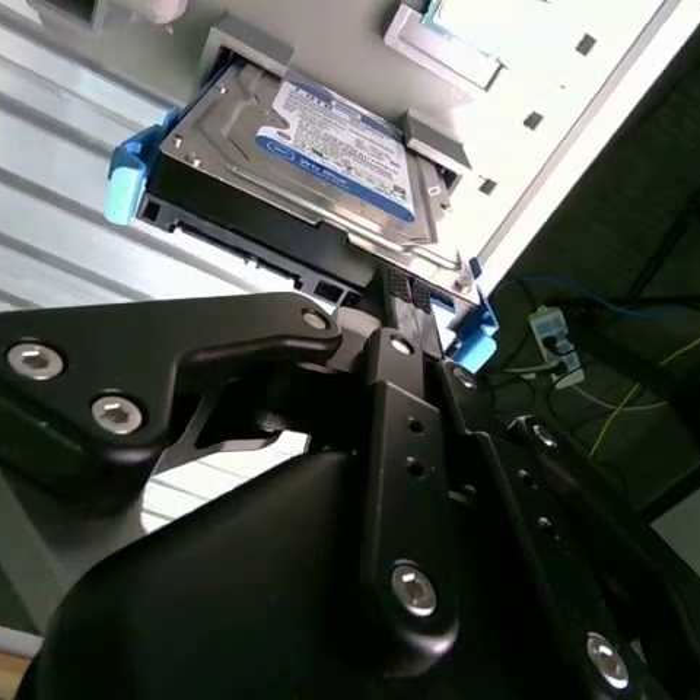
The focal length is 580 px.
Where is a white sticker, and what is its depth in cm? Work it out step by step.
Position in the image: (341, 145)
Opposite edges: (276, 110), (409, 178)
Apparent size = √((409 − 276)² + (178 − 110)²) = 149 px
Physical size ≈ 5.5 cm
Distance = focal length × physical size / apparent size = 580 × 5.5 / 149 = 21.4 cm
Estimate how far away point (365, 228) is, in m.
0.169
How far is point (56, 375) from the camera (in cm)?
7.1
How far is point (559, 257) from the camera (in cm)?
123.6
